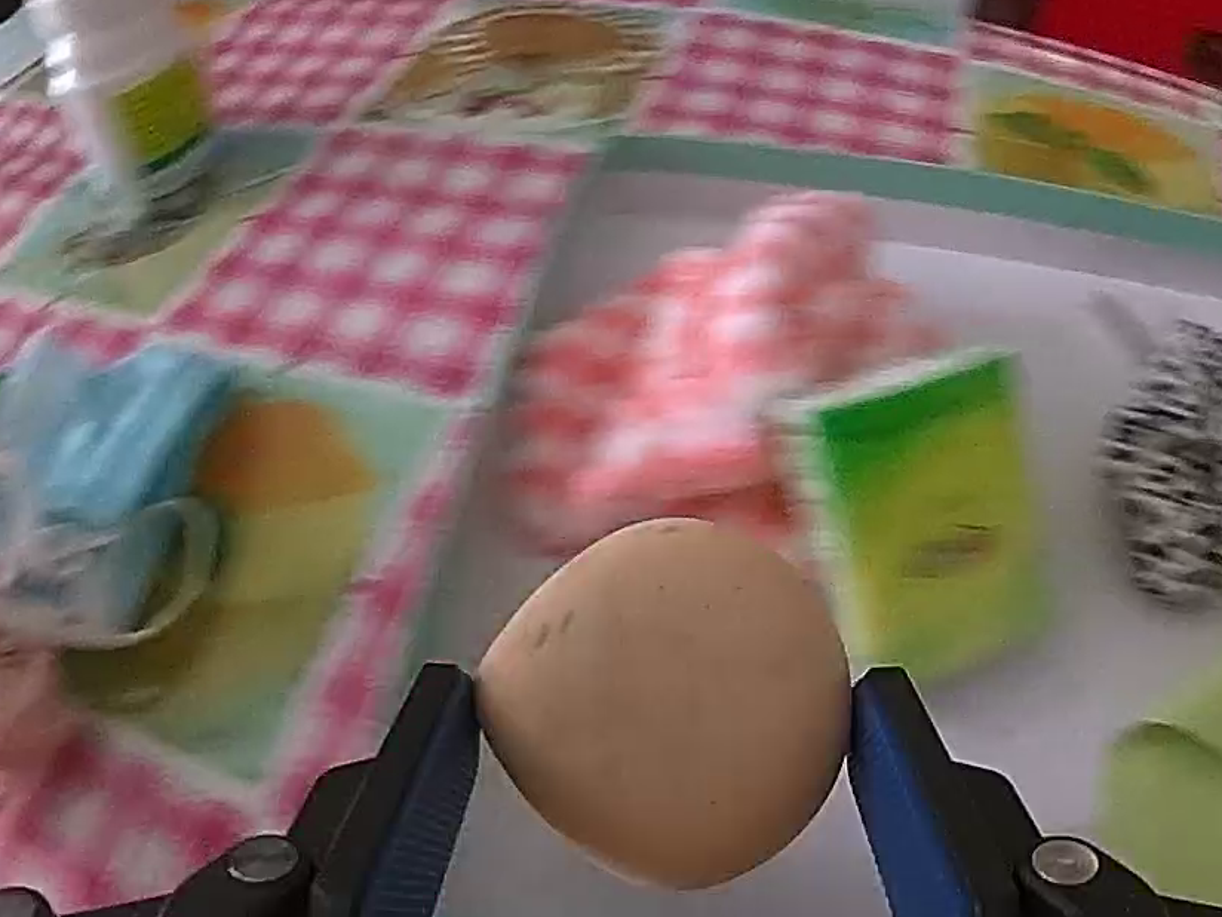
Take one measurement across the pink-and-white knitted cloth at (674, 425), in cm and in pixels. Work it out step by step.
Real size ≈ 10.6 cm
Opposite edges: (521, 512), (903, 296)
Size in the image = √((903 − 521)² + (512 − 296)²) = 439 px
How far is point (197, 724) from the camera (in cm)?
19.2
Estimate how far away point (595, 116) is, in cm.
34.0
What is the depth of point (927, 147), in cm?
32.7
